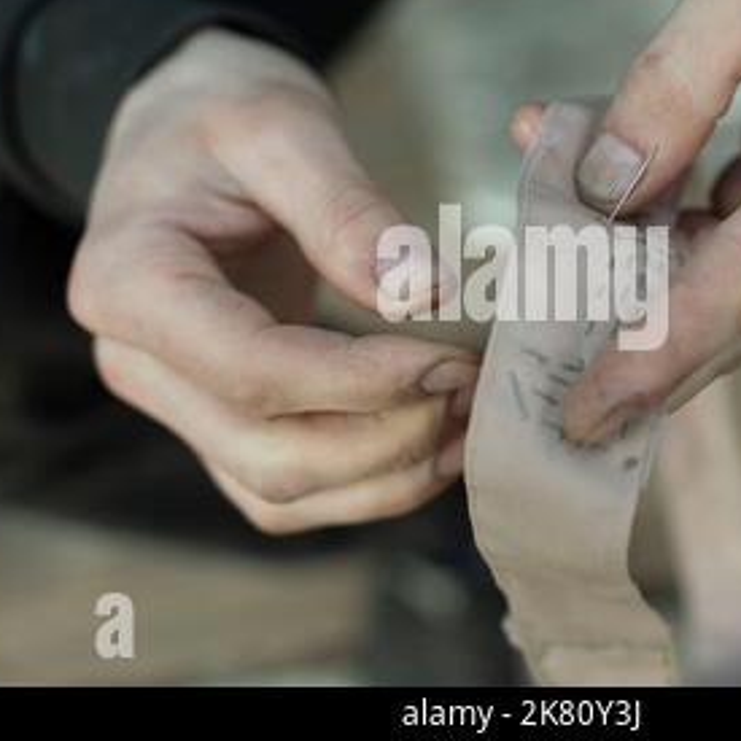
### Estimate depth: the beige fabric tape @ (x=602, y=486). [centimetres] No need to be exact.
about 60 centimetres

